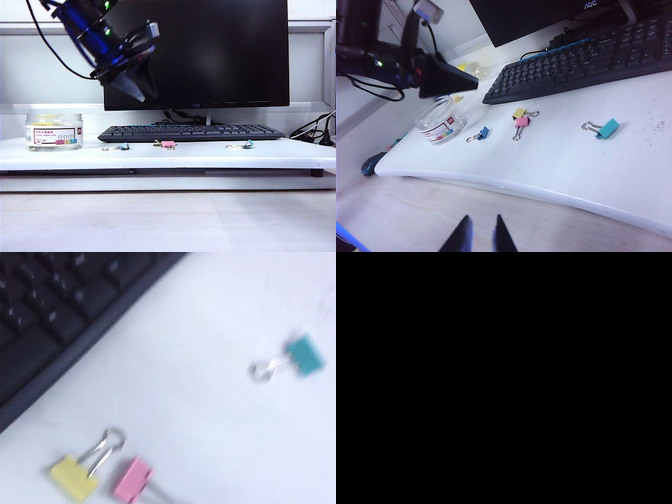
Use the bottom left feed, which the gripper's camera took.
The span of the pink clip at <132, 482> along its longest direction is 3 cm.
